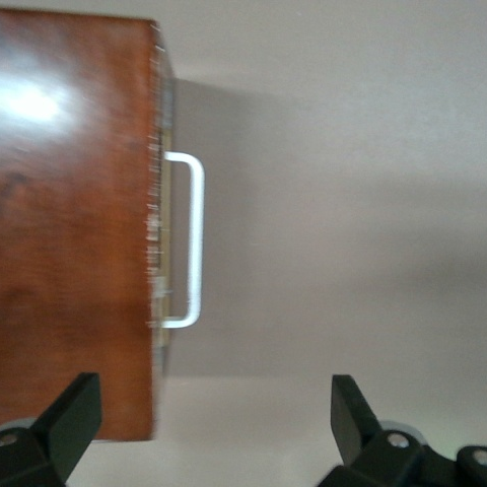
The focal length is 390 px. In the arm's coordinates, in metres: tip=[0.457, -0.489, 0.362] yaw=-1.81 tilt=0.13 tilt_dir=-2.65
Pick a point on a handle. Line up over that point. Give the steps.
Handle: pixel (195, 238)
Spot straight below the gripper: (208, 242)
Gap right in the picture ~ -0.018 m
Gap up in the picture ~ 0.006 m
Picture right, in the arm's axes = (cos(yaw), sin(yaw)) = (cos(-1.81), sin(-1.81)) = (-0.237, -0.972)
Picture up, in the arm's axes = (-sin(yaw), cos(yaw)) = (0.972, -0.237)
Move = gap right * picture right + gap up * picture up = -0.018 * (-0.237, -0.972) + 0.006 * (0.972, -0.237) = (0.010, 0.016) m
Target = tip + move = (0.457, -0.489) + (0.010, 0.016) = (0.467, -0.473) m
Length of the move = sqrt(0.010**2 + 0.016**2) = 0.019 m
Lined up to begin with (within 0.02 m)? 0.019 < 0.02, so yes
